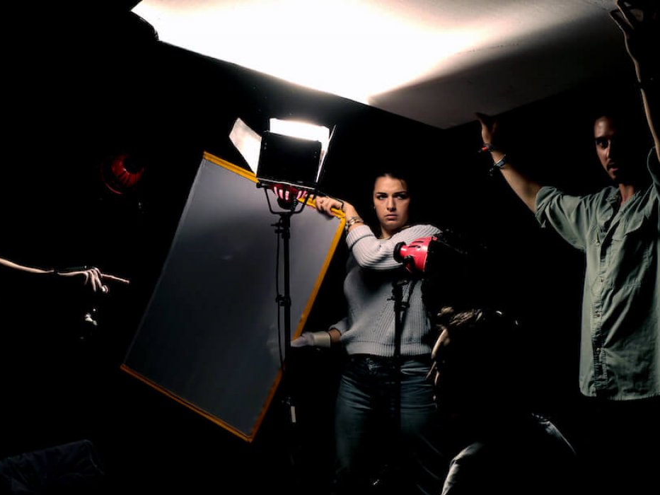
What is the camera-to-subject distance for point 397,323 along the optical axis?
2.31m

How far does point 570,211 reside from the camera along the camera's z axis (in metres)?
2.00

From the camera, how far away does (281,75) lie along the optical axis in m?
2.10

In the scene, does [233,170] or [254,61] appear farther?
[233,170]

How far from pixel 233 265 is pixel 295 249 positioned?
1.18ft

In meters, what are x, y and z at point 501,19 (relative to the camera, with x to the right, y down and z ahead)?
(0.52, -0.71, 1.62)

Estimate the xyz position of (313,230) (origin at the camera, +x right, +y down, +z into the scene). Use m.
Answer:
(-0.10, -0.09, 2.76)

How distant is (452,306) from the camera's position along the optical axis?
1.97 metres

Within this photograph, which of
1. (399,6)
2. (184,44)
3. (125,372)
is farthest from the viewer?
(125,372)

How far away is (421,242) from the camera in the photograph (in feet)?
7.45

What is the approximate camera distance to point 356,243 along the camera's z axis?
2574 millimetres

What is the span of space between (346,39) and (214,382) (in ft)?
6.05

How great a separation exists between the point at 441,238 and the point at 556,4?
2.86 feet

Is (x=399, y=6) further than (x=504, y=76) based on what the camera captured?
No

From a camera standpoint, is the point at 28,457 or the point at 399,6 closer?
the point at 399,6

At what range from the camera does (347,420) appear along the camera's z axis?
2401 mm

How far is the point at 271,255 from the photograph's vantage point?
2.73m

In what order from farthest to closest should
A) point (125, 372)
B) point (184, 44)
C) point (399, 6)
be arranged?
point (125, 372)
point (184, 44)
point (399, 6)

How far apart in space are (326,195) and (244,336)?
3.02ft

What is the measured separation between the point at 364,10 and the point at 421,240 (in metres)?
1.04

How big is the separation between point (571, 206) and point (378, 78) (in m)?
0.89

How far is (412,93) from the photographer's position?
226cm

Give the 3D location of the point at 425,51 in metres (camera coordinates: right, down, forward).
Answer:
(0.34, -0.72, 1.87)
